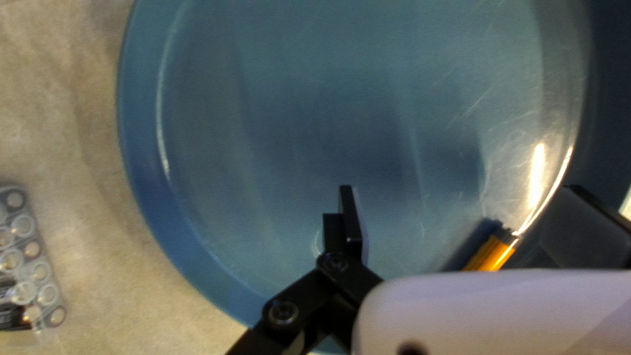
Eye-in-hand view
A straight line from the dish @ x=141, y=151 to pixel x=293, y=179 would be 8.1 cm long.
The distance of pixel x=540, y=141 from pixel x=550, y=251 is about 6.2 cm.
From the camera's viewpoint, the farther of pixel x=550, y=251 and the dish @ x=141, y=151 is the dish @ x=141, y=151.
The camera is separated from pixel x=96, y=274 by 22.4 cm.
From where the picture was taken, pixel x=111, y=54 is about 18.7 cm away.
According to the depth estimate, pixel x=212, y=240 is 20.5 cm from the camera.
